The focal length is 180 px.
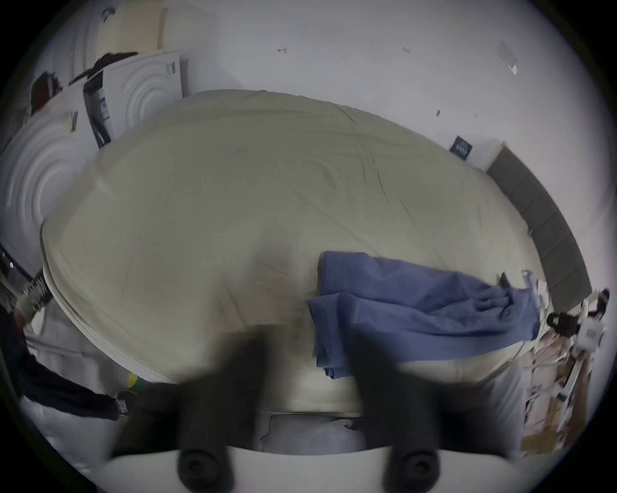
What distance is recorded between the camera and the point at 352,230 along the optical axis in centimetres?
26.4

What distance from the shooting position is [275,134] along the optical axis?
1.188 ft

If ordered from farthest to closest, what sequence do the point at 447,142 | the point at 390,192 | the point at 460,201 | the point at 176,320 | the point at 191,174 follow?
the point at 447,142 → the point at 460,201 → the point at 390,192 → the point at 191,174 → the point at 176,320

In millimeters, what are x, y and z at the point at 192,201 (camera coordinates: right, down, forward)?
(-173, -68, 231)

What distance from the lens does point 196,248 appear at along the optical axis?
201 mm

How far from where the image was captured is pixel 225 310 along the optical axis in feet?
0.581

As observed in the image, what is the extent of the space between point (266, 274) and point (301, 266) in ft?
0.143

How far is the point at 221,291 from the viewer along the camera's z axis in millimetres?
185

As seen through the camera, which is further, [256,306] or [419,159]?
[419,159]

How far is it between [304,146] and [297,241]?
0.800 ft

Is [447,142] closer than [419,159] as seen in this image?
No

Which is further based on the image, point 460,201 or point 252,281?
point 460,201

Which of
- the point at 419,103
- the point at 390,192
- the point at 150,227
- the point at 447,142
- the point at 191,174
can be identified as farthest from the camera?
the point at 447,142

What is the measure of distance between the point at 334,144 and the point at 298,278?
0.339m

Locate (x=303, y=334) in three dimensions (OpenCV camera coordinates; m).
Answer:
(-0.006, 0.094, 0.183)

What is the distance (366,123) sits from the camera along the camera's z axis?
0.561 m

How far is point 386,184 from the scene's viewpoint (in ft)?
1.156

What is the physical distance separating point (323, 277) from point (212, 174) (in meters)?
0.245

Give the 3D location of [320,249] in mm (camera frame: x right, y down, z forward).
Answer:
(15, 3, 237)

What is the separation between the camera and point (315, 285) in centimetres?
21.3

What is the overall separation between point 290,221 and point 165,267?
17.8cm

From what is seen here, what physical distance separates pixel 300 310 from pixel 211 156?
314 millimetres

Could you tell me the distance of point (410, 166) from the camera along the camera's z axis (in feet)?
1.446
